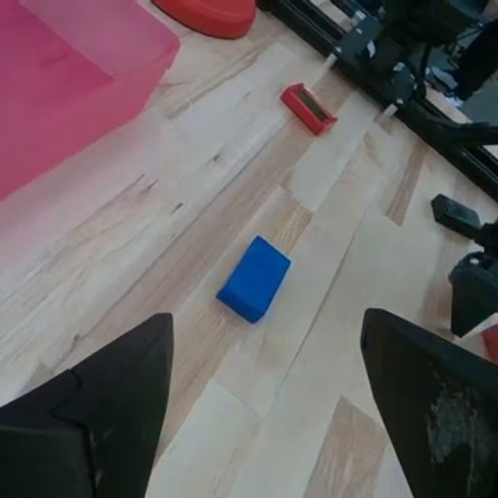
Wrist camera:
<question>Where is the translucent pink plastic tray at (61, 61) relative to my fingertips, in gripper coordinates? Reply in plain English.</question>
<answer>Measured from the fingertips in the gripper's frame, the translucent pink plastic tray at (61, 61) lies 15.8 cm left, 8.0 cm up and 31.8 cm forward.</answer>
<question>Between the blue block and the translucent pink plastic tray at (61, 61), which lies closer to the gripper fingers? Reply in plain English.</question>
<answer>Between the blue block and the translucent pink plastic tray, my fingertips are closest to the blue block.</answer>
